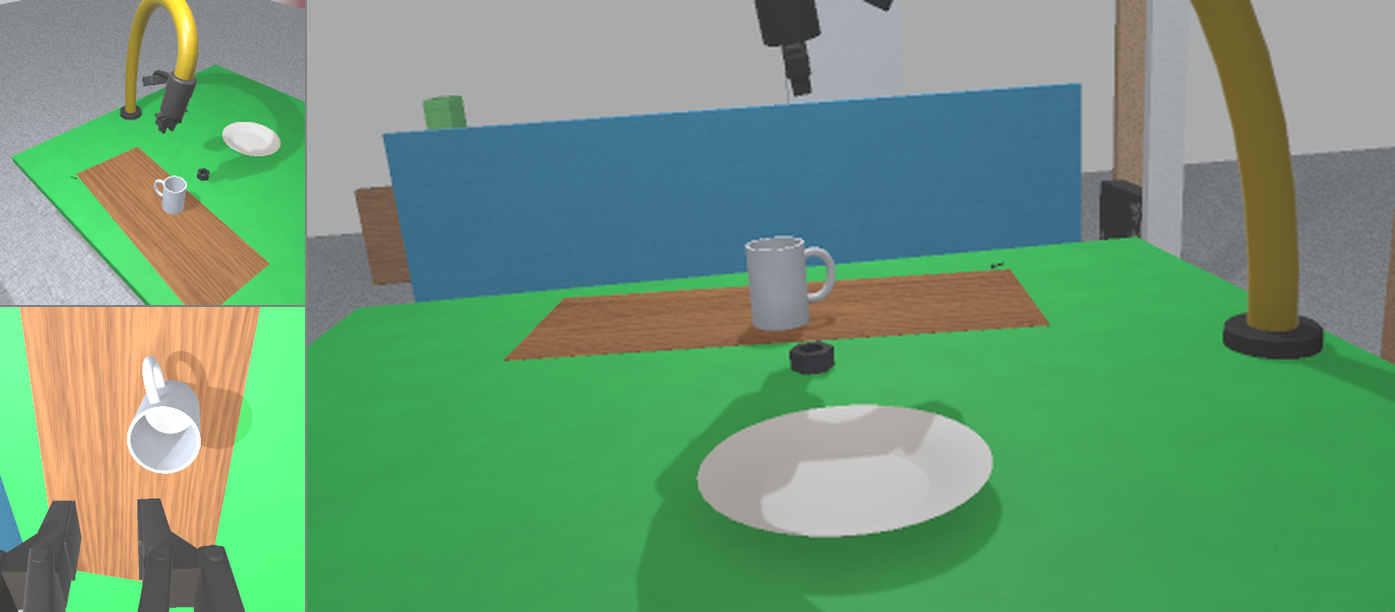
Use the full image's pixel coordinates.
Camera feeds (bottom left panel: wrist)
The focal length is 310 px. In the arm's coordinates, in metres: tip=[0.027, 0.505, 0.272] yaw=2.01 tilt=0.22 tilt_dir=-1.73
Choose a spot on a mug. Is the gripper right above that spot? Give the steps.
Mug: at (164, 429)
Spot straight below the gripper: (165, 369)
Error right in the image ≈ 0.001 m
Error up in the image ≈ -0.069 m
Image right, in the arm's axes = (cos(yaw), sin(yaw)) = (cos(2.01), sin(2.01)) = (-0.425, 0.905)
Image up, in the arm's axes = (-sin(yaw), cos(yaw)) = (-0.905, -0.425)
Move = error right × image right + error up × image up = 0.001 × (-0.425, 0.905) + (-0.069) × (-0.905, -0.425) = (0.062, 0.030) m
Target = tip + move = (0.027, 0.505) + (0.062, 0.030) = (0.089, 0.535) m
Distance to move = √(0.062² + 0.030²) = 0.069 m
Lined up (within 0.02 m)? 0.069 ≥ 0.02, so no
